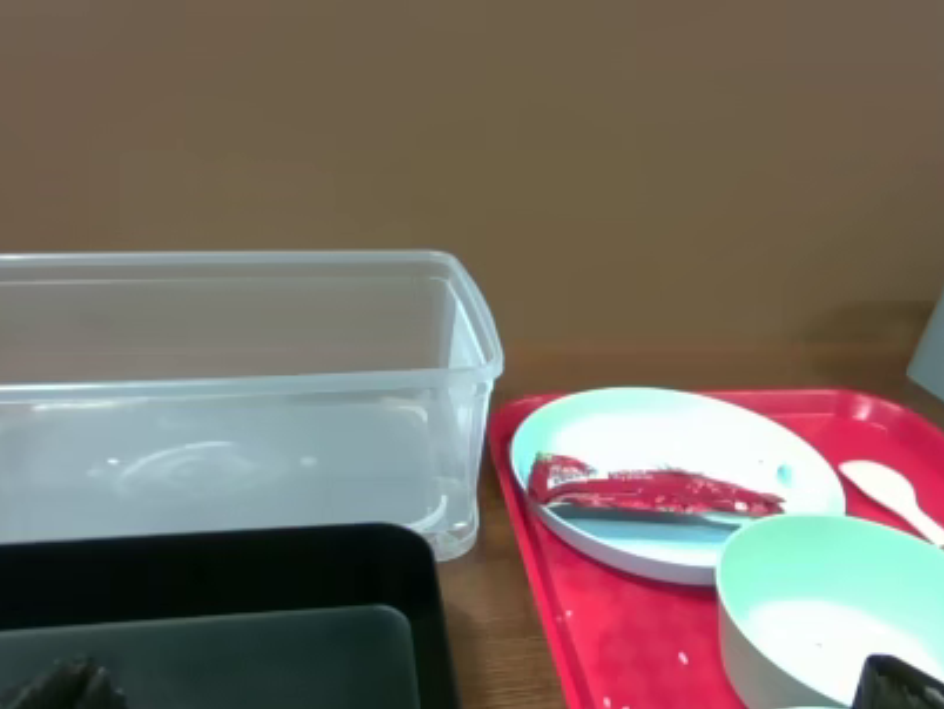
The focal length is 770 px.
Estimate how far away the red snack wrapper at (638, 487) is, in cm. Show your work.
True size ≈ 13.2 cm
Edge pixels: (528, 477), (781, 502)
Size in pixels = √((781 − 528)² + (502 − 477)²) = 254 px
Depth = focal length × true size ÷ size in pixels = 770 × 13.2 ÷ 254 = 40.0 cm
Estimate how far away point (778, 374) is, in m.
0.602
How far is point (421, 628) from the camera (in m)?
0.330
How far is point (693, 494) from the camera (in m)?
0.391
